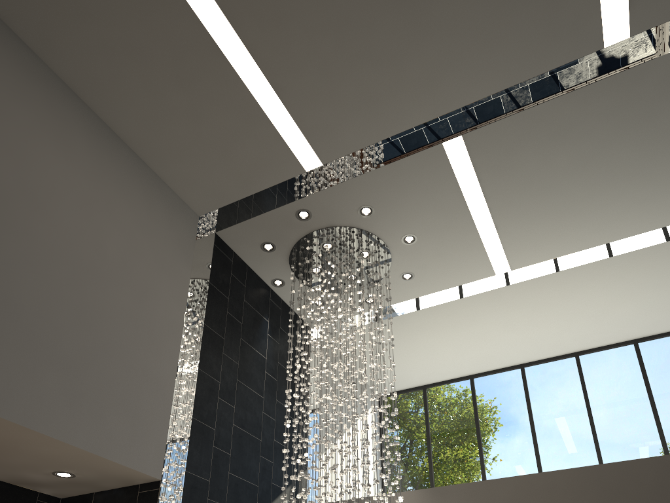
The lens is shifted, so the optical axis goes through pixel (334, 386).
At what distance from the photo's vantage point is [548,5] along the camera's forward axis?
4.44m

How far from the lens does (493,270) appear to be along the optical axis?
24.1 ft

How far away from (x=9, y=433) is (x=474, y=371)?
749 cm

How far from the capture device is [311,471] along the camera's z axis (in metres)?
7.63

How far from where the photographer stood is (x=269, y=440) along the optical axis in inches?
270

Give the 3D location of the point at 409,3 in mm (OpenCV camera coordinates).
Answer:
(583, -3009, 4430)

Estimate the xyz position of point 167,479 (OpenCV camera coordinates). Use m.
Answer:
(-1.53, 0.84, 5.15)

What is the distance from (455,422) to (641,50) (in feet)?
19.9

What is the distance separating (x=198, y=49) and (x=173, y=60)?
0.85 ft

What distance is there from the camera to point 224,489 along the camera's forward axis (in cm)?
585

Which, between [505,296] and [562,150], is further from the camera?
[505,296]

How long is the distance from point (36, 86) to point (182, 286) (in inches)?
82.7

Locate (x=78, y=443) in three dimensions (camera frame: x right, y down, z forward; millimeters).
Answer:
(-1981, 436, 4352)

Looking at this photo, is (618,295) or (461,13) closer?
(461,13)

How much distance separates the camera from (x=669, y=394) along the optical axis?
8329 millimetres

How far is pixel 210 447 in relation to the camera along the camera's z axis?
19.0 ft

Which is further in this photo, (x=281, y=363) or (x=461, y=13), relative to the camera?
(x=281, y=363)

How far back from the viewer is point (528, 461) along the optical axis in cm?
887

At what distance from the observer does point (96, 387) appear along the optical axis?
4.63 m

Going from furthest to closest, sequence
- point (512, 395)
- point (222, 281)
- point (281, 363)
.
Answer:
point (512, 395) > point (281, 363) > point (222, 281)

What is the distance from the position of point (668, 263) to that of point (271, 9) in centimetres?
570

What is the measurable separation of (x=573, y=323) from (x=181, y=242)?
578 centimetres

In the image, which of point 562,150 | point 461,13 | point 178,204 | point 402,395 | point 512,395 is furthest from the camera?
point 402,395
